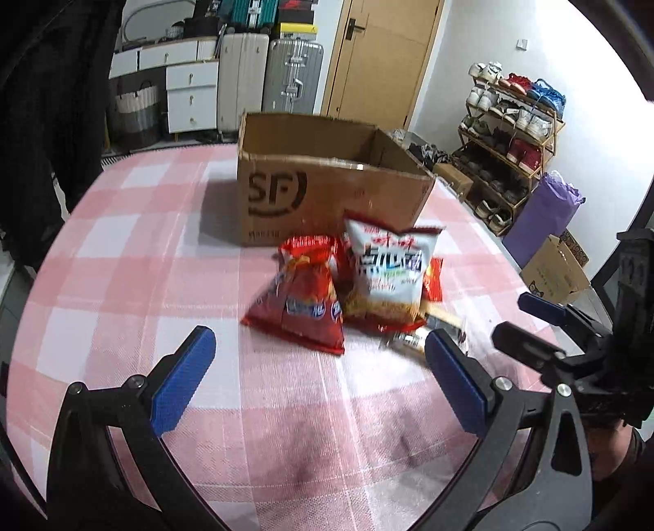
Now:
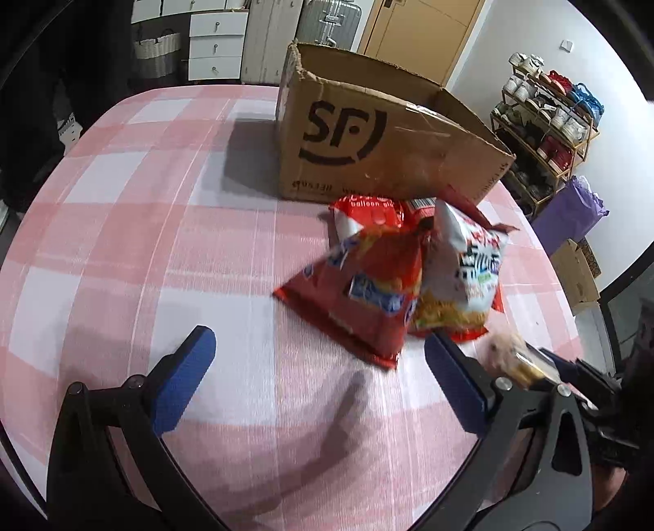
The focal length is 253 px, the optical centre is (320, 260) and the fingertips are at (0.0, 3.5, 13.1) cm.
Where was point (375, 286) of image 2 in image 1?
[300, 303]
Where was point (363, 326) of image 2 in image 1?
[307, 330]
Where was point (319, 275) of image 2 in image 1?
[266, 302]
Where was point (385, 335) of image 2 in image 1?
[323, 332]
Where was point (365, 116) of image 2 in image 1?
[290, 177]
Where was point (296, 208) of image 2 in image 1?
[254, 252]
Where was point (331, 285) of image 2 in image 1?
[275, 307]
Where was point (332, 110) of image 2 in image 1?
[264, 177]
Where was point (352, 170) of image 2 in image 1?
[290, 218]
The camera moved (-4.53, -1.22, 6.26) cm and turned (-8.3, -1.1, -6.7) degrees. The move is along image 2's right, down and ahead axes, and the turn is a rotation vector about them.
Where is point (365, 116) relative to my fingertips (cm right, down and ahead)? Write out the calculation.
In image 1: (290, 177)
Lens distortion: too large to triangulate
Depth by eye: about 15.9 cm
Right of the camera: about 3.2 cm
Down from the camera: about -10.3 cm
Offset = (right, down, depth) - fingertips = (3.2, -10.3, 15.9) - (0.0, 3.5, 13.1) = (3.2, -13.8, 2.8) cm
Between the fingers? no
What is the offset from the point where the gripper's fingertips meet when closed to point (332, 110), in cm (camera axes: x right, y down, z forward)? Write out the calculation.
In image 1: (264, 177)
Lens distortion: too large to triangulate
Depth by eye: about 15.5 cm
Right of the camera: about 0.8 cm
Down from the camera: about -10.5 cm
Offset = (right, down, depth) - fingertips = (0.8, -10.5, 15.5) - (0.0, 3.5, 13.1) = (0.8, -14.0, 2.4) cm
Between the fingers? no
